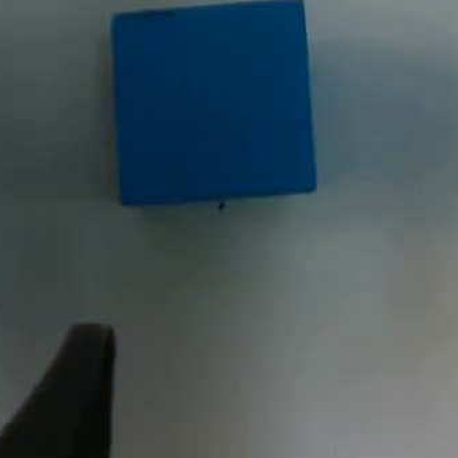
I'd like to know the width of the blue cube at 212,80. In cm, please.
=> Around 4.9 cm.
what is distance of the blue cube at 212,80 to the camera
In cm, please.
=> Around 21.1 cm.
